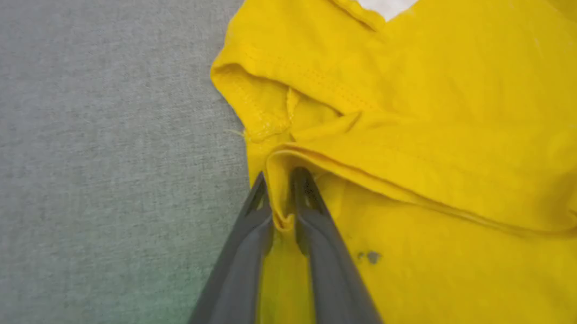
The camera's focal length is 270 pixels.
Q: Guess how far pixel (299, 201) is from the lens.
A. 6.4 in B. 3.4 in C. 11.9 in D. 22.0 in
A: B
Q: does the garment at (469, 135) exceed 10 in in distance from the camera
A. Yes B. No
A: B
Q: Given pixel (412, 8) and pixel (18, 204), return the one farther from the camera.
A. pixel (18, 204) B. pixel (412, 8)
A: B
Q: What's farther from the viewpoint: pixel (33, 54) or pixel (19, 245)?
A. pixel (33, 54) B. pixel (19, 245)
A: A
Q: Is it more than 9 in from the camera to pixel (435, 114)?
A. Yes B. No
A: B
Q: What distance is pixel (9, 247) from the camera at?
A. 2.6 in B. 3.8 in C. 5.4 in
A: B
